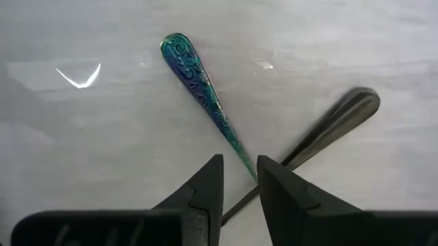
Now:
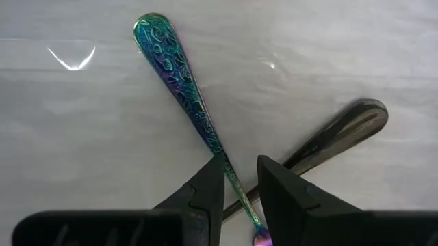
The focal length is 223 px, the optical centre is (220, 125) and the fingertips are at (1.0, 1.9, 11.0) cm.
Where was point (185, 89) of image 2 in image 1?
[204, 92]
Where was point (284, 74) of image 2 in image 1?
[287, 74]
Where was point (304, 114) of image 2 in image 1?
[307, 106]
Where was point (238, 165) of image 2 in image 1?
[253, 153]
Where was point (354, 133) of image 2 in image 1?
[351, 119]
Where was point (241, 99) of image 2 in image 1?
[253, 97]
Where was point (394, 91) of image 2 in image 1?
[384, 79]
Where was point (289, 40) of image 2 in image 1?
[289, 44]
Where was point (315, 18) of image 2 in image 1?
[309, 23]
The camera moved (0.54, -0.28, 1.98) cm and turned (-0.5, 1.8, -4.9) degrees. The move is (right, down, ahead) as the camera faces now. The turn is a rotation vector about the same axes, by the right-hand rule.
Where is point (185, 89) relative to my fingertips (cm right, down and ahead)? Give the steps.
Same point in image 1: (204, 92)
Lens distortion: small
With the camera's turn undone = (204, 92) rotated by (0.5, -1.8, 4.9) degrees = (200, 88)
Parallax in x = 200 - 185 = 15 px
Pixels from centre = 200 - 220 = -20 px
Depth = (focal length * move right - pixels from centre * move ahead) / parallax = (223 * 0.54 - (-20) * 1.98) / 15 = (120.42 - (-39.6)) / 15 = 160.02 / 15 = 10.7 cm
Right of the camera = (x - centre x) * depth / focal length = (185 - 220) * 10.7 / 223 = -1.7 cm
Down from the camera = (y - centre y) * depth / focal length = (89 - 125) * 10.7 / 223 = -1.7 cm
Offset = (right, down, depth) - fingertips = (-1.7, -1.7, 10.7) - (1.0, 1.9, 11.0) = (-2.7, -3.6, -0.3) cm
Is that point where the fingertips would close? no
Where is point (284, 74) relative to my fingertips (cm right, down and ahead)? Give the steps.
Same point in image 1: (287, 74)
Lens distortion: small
With the camera's turn undone = (287, 74) rotated by (0.5, -1.8, 4.9) degrees = (284, 78)
Parallax in y = 78 - 74 = 4 px, too small to triangulate
Depth ~ 10.0 cm
Right of the camera = (x - centre x) * depth / focal length = (284 - 220) * 10.0 / 223 = 2.9 cm
Down from the camera = (y - centre y) * depth / focal length = (74 - 125) * 10.0 / 223 = -2.3 cm
Offset = (right, down, depth) - fingertips = (2.9, -2.3, 10.0) - (1.0, 1.9, 11.0) = (1.9, -4.2, -1.0) cm
Is that point where the fingertips would close? no
